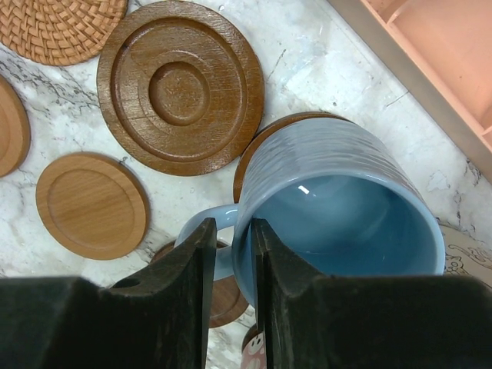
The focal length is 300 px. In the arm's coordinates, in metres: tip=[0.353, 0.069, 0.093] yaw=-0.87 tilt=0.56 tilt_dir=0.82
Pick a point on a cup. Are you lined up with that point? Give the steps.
Cup: at (325, 182)
Going straight down, the gripper lands at: (233, 223)
Gap right in the image ≈ 0.056 m
Gap up in the image ≈ 0.001 m
Image right, in the arm's axes = (cos(yaw), sin(yaw)) = (cos(-0.87), sin(-0.87)) = (0.645, -0.764)
Image up, in the arm's axes = (-sin(yaw), cos(yaw)) = (0.764, 0.645)
Move = gap right · image right + gap up · image up = 0.056 · (0.645, -0.764) + 0.001 · (0.764, 0.645) = (0.037, -0.042) m
New position = tip + move = (0.353, 0.069) + (0.037, -0.042) = (0.390, 0.027) m
Distance to move = √(0.037² + (-0.042)²) = 0.056 m
Lined up (within 0.02 m)? 0.056 ≥ 0.02, so no
